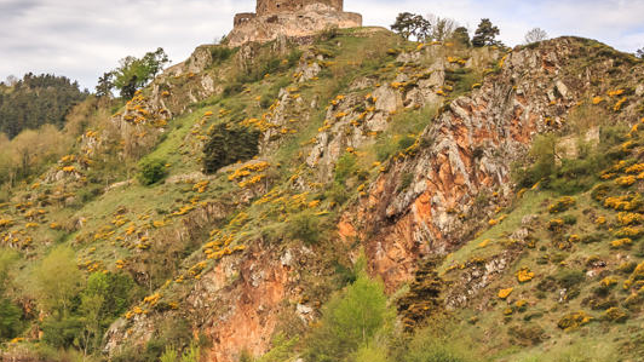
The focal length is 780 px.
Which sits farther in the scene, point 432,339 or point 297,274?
point 297,274

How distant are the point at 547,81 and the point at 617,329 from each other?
3380 centimetres

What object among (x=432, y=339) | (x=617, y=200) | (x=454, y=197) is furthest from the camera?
(x=454, y=197)

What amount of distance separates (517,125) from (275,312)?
27911 millimetres

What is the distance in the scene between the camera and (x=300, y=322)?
72.4 m

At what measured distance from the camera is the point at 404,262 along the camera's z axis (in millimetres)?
70670

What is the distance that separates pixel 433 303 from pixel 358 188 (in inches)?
980

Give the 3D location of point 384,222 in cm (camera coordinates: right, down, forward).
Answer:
(537, 383, 7355)

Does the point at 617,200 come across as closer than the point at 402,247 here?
Yes

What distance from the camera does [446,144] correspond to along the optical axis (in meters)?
71.8

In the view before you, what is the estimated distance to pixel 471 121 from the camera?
73147mm

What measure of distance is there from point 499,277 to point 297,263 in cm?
2526

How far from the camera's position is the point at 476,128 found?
7293cm

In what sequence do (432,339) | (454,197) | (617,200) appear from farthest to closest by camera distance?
(454,197) > (617,200) > (432,339)

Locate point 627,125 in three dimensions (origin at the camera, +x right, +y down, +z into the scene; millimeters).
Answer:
(23479, -4227, 67711)

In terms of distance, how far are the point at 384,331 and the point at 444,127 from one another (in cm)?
2978

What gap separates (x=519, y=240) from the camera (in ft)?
194

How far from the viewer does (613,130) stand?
67.0 m

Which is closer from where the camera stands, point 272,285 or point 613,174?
point 613,174

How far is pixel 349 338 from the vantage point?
45.7m

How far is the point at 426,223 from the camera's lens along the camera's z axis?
70.3 m

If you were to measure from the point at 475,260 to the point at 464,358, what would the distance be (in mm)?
19715

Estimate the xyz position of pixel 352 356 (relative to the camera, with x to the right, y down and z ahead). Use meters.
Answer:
(1.57, 9.64, 43.47)
